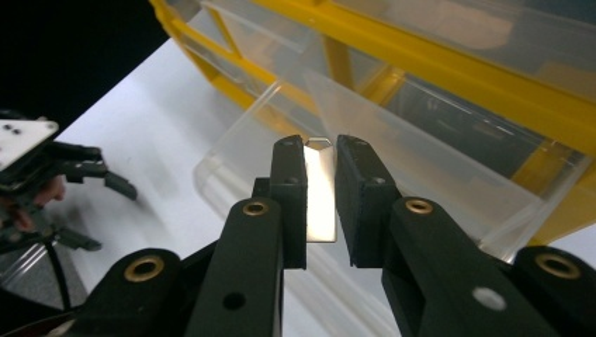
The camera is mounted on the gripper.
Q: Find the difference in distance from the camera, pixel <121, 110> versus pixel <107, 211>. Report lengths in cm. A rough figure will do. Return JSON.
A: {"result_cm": 8}
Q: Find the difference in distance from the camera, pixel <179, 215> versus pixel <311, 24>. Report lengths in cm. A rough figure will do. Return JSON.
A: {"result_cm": 21}
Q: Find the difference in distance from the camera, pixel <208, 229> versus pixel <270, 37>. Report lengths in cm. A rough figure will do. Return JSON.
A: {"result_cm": 14}
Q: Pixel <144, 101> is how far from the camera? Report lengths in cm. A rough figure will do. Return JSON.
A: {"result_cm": 48}
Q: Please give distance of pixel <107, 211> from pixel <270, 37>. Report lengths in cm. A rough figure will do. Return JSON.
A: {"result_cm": 34}
